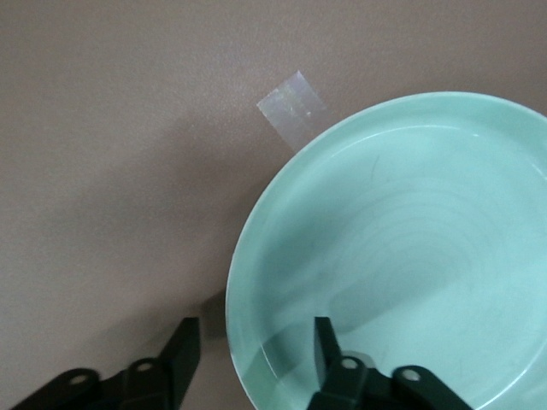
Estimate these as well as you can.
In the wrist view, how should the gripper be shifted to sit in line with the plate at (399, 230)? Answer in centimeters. 6.9cm to the right; 5.2cm up.
